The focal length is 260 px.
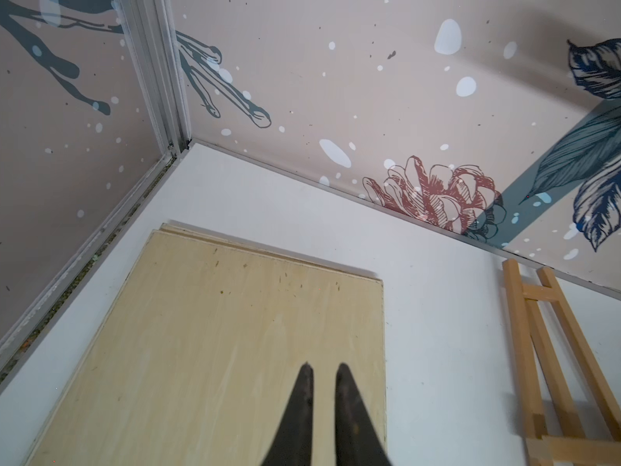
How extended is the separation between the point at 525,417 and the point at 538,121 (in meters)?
0.350

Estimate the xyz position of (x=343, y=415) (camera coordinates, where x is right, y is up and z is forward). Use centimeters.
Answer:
(0.9, -4.6, 7.1)

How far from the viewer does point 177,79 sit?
1.283 ft

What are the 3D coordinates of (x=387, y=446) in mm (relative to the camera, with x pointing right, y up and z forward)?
(83, -215, 283)

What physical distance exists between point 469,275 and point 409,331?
6.17 inches

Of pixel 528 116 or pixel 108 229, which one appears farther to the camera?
pixel 108 229

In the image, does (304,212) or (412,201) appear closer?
(304,212)

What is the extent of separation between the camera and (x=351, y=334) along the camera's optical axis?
31.5cm

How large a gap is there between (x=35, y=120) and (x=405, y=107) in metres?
0.413

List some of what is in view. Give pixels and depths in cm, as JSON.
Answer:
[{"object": "plywood board", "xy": [233, 343], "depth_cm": 28.7}]

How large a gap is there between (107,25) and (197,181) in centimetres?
18.7

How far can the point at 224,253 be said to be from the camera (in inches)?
13.16

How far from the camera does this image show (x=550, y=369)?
1.155 feet

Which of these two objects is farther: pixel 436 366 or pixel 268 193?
pixel 268 193

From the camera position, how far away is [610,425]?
32.9 cm

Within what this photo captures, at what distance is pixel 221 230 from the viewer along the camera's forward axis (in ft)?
1.223

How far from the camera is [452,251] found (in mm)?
440

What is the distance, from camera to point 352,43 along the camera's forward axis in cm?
31.1
